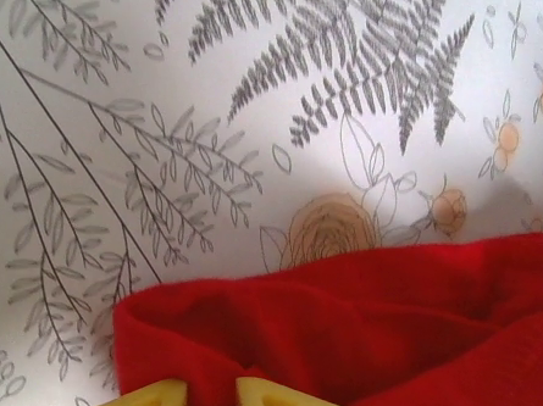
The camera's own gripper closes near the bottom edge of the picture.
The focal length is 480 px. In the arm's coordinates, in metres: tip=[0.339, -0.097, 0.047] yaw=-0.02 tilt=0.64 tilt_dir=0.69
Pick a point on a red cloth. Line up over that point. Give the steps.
Red cloth: at (456, 343)
Spot straight below the gripper: (213, 398)
Error right in the picture ~ 0.087 m
Error up in the picture ~ -0.005 m, ignoring height (the point only appears above the landing spot because of the viewpoint)
Picture right, in the arm's axes = (cos(yaw), sin(yaw)) = (cos(-0.02), sin(-0.02)) = (1.000, -0.020)
Picture up, in the arm's axes = (-sin(yaw), cos(yaw)) = (0.020, 1.000)
Move = error right * picture right + error up * picture up = 0.087 * (1.000, -0.020) + (-0.005) * (0.020, 1.000) = (0.087, -0.007) m
Target = tip + move = (0.339, -0.097) + (0.087, -0.007) = (0.426, -0.104) m
Distance to move = sqrt(0.087**2 + (-0.007)**2) = 0.087 m
Lined up already (within 0.02 m)? 0.087 >= 0.02, so no
